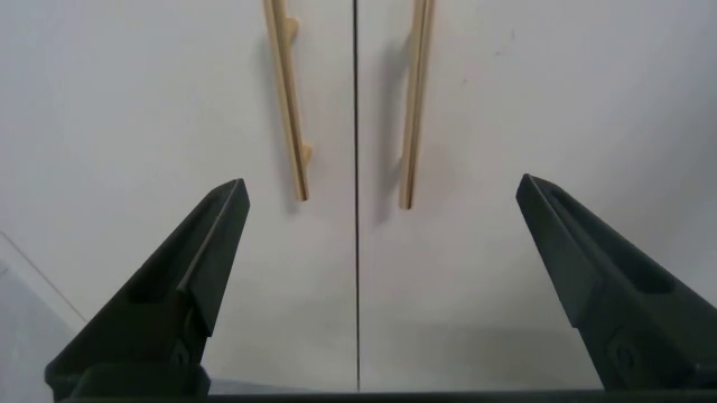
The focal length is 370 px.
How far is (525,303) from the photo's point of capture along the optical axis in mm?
386

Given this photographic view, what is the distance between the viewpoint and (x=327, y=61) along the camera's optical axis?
226mm

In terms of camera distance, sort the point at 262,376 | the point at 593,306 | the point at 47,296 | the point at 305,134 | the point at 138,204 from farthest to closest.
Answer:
the point at 262,376
the point at 47,296
the point at 138,204
the point at 305,134
the point at 593,306

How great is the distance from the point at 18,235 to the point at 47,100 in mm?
200

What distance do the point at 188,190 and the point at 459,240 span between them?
0.241 metres

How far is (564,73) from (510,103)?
3.4cm

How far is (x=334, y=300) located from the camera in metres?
0.416

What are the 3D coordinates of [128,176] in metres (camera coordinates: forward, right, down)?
(0.304, -0.192, -0.025)

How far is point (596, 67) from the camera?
0.699 ft

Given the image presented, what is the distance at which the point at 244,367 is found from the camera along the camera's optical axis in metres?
0.570

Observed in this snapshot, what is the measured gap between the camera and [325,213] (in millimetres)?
318

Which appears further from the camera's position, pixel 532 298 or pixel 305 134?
pixel 532 298

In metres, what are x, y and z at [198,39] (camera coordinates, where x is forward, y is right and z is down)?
(0.221, -0.097, -0.102)

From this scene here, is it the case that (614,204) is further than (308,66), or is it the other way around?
(614,204)

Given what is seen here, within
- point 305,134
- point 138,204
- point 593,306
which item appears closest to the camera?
point 593,306

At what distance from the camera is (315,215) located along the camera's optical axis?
321 mm

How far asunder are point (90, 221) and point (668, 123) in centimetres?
47.7

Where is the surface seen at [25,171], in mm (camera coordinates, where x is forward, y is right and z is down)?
(309, -285, -29)

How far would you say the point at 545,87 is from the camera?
0.224 metres

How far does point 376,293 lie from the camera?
0.400 metres

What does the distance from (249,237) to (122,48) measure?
0.599 ft

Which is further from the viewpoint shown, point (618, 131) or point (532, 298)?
point (532, 298)

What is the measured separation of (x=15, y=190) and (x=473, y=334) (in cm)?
49.6
